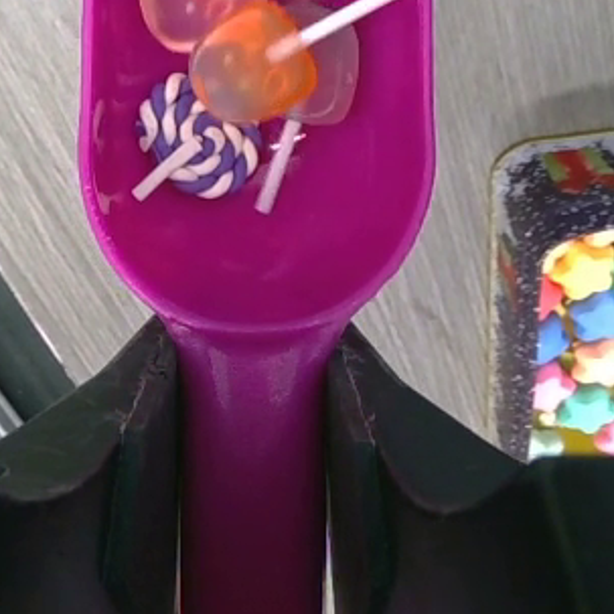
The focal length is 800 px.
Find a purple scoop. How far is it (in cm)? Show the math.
Position in the image: (254, 292)
Edge pixels: (96, 233), (416, 233)
Span in the image = 416 - 96 = 320 px
True span ≈ 4.9 cm
Depth = focal length * true span / span in the image = 800 * 4.9 / 320 = 12.3 cm
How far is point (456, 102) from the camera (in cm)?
26.3
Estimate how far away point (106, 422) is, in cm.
8.9
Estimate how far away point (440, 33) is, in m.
0.250
